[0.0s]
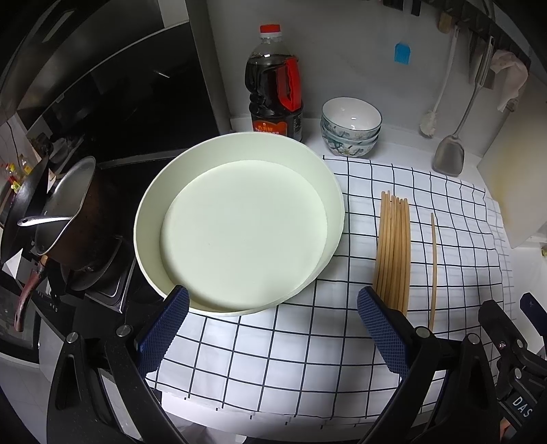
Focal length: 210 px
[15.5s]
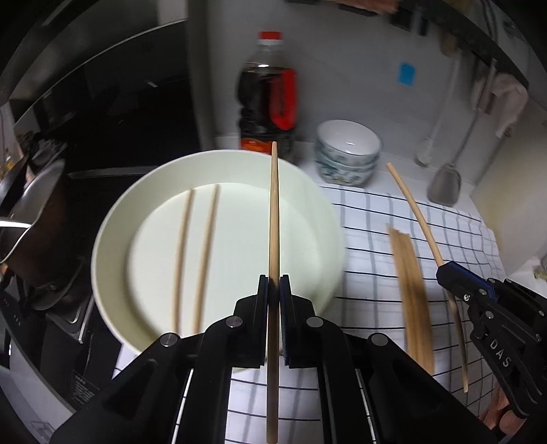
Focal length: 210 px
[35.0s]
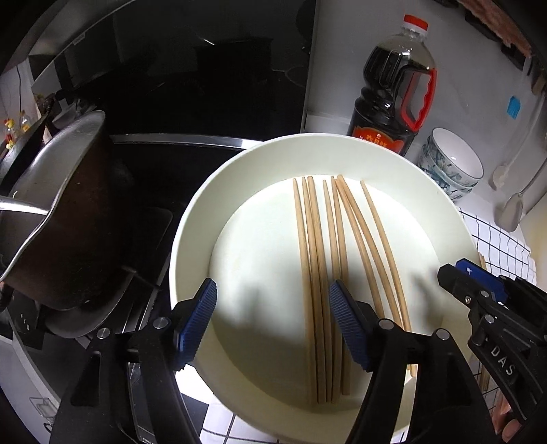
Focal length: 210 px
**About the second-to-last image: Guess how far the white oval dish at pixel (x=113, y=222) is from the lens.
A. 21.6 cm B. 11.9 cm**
A

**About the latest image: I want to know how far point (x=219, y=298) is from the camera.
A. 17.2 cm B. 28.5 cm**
A

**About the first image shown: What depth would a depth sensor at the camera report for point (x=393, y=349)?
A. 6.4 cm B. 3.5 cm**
A

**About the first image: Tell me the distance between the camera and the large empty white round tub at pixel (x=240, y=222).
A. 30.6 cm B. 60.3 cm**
A

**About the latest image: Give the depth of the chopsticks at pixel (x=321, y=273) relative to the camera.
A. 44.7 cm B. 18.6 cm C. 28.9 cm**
B

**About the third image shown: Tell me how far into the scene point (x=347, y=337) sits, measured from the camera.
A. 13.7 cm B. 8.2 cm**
B

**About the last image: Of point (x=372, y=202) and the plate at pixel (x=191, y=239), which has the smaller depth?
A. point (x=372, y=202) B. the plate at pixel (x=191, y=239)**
B

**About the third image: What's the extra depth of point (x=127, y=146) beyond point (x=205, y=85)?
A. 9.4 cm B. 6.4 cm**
A

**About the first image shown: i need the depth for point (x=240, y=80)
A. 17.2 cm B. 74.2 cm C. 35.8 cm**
C

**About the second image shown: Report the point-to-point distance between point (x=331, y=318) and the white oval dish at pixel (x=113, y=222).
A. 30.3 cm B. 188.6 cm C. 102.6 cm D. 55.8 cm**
A

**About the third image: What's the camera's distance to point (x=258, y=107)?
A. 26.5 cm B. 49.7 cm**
A

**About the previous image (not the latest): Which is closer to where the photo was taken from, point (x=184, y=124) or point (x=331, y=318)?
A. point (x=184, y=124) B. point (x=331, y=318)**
B

